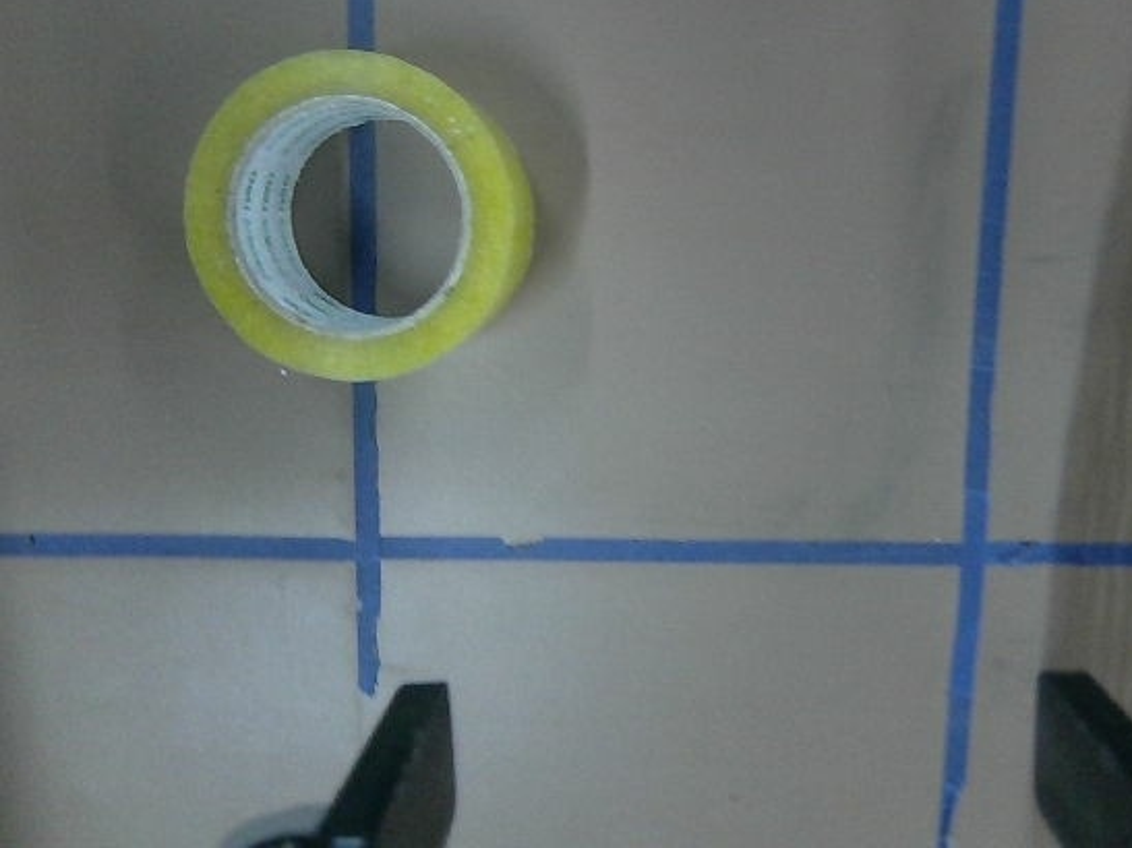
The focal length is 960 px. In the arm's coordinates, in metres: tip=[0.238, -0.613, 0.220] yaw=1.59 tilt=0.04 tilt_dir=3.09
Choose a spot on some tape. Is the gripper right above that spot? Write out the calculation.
Tape: pixel (274, 123)
Spot straight below the gripper: (700, 465)
Error right in the image ≈ -0.141 m
Error up in the image ≈ 0.127 m
Image right, in the arm's axes = (cos(yaw), sin(yaw)) = (cos(1.59), sin(1.59)) = (-0.019, 1.000)
Image up, in the arm's axes = (-sin(yaw), cos(yaw)) = (-1.000, -0.019)
Move = error right × image right + error up × image up = -0.141 × (-0.019, 1.000) + 0.127 × (-1.000, -0.019) = (-0.124, -0.143) m
New position = tip + move = (0.238, -0.613) + (-0.124, -0.143) = (0.114, -0.756) m
Length of the move = √((-0.124)² + (-0.143)²) = 0.189 m
Lined up (within 0.02 m)? 0.189 ≥ 0.02, so no
